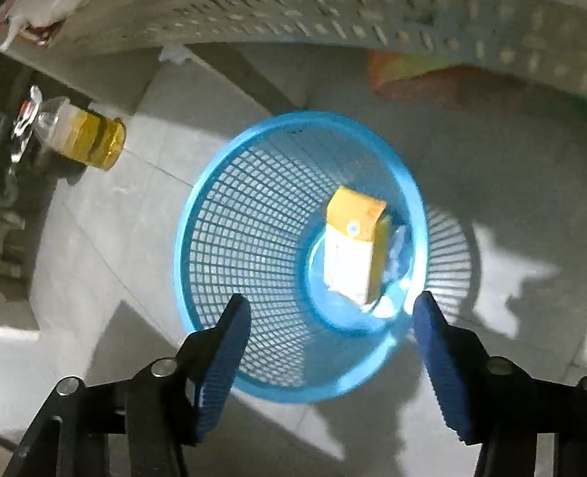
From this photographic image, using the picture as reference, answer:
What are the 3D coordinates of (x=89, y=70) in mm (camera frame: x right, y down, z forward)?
(-583, -447, 740)

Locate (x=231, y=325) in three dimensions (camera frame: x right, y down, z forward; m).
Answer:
(-0.021, 0.029, 0.108)

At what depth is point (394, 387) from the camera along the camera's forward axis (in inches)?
16.79

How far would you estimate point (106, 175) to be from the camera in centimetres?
97.6

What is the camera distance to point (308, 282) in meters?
0.473

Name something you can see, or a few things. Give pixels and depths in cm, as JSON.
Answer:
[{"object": "plastic bag", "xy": [398, 244], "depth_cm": 40.2}, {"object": "carton", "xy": [354, 250], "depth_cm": 39.7}]

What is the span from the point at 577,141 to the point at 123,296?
38.79 inches

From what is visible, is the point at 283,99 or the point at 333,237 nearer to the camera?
the point at 333,237

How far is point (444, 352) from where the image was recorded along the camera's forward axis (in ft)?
0.286

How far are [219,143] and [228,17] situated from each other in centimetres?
49.2

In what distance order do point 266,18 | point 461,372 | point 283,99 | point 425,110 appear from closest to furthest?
point 461,372, point 266,18, point 425,110, point 283,99

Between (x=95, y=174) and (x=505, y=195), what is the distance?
1176 mm

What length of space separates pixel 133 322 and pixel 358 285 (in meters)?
0.610

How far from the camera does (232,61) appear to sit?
41.6cm

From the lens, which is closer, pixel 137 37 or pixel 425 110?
pixel 137 37

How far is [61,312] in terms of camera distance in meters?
1.051

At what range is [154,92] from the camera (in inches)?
35.70

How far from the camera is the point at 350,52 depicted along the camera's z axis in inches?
21.25
